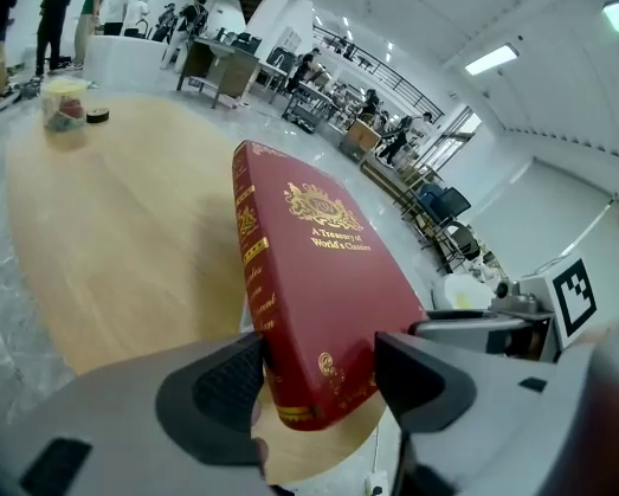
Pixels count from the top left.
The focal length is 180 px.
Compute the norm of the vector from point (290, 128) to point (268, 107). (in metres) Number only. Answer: 1.00
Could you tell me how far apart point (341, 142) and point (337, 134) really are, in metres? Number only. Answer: 0.31
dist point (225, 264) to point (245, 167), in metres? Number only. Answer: 0.13
